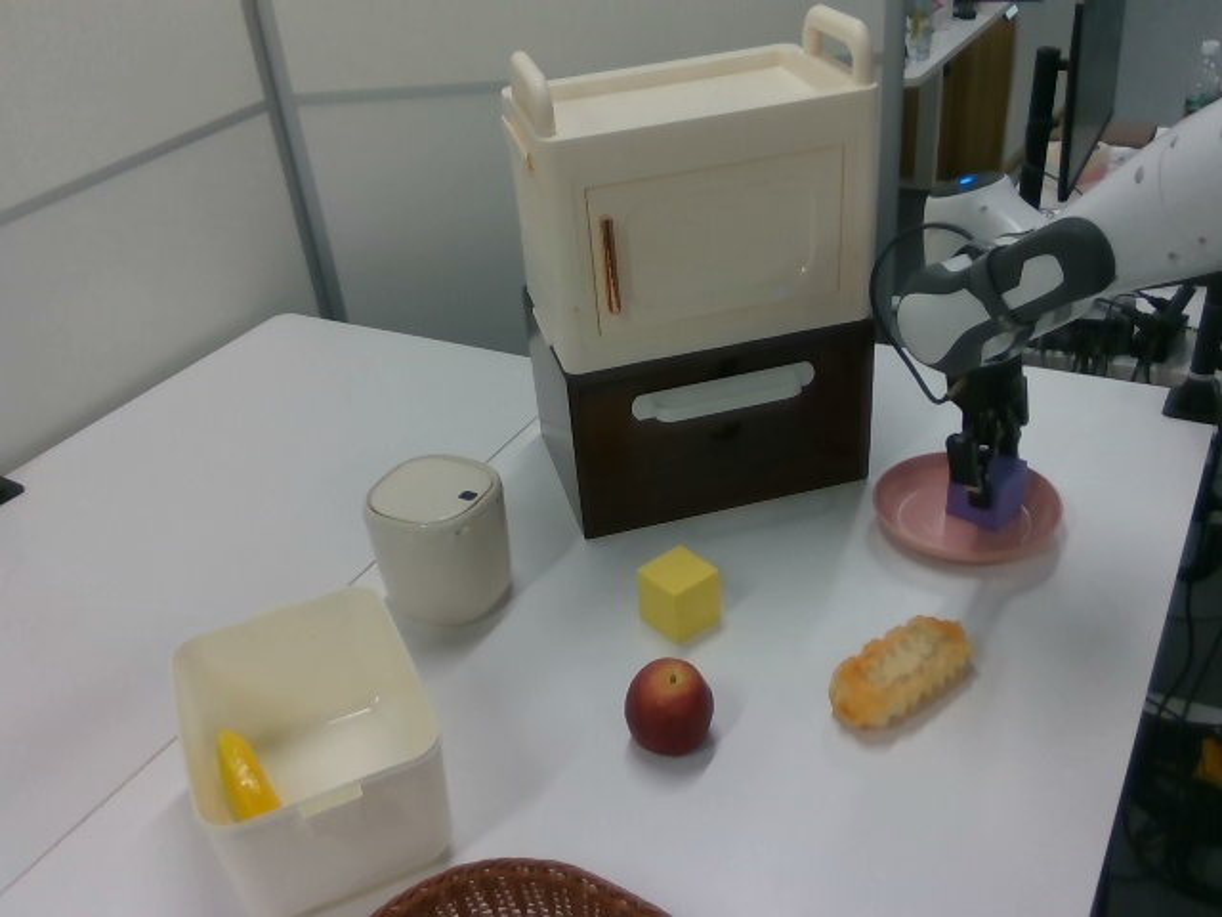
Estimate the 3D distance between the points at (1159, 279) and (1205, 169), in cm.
10.6
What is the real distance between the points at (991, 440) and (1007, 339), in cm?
21.3
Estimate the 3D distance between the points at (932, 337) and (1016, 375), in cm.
20.7
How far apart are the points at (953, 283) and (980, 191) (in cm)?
14.0
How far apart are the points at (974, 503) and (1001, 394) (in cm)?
13.2
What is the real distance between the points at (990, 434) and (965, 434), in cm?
3.6
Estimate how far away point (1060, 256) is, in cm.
86.2
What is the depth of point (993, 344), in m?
1.011
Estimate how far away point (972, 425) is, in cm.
119.9
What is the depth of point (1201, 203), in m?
0.763
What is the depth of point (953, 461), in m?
1.202
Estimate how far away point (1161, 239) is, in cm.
80.9
